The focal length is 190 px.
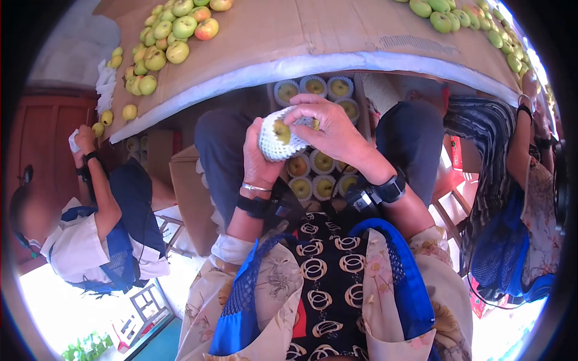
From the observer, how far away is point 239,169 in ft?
1.08

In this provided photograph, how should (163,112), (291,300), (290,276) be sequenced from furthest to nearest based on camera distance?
(163,112) > (290,276) > (291,300)

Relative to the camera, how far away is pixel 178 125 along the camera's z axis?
0.72 metres

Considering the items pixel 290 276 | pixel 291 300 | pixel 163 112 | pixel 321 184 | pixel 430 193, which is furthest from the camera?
pixel 321 184

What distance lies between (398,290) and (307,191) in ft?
1.50

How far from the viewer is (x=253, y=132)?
274mm

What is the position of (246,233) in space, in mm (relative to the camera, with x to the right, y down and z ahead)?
(-71, 81, 306)

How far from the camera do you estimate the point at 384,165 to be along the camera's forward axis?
22.8 centimetres

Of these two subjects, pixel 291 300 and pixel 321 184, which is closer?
pixel 291 300

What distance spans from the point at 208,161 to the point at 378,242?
1.026ft

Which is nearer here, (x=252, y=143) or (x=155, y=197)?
(x=252, y=143)

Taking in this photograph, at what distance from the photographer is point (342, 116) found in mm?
226

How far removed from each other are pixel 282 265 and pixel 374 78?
79.2 cm

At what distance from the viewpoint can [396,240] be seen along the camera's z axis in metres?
0.19

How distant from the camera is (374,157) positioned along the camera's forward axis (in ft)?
0.74

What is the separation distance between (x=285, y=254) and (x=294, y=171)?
37.3 cm

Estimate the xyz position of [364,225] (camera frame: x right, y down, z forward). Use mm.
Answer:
(114, 57, 250)

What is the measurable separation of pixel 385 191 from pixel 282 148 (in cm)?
15.9

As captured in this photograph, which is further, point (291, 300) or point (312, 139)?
point (312, 139)

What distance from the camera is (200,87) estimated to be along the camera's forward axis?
1.153 ft

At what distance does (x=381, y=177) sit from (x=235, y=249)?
25.4cm

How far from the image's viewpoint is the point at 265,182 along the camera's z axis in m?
0.30

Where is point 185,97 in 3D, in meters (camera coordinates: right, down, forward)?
(-0.248, -0.220, 0.363)
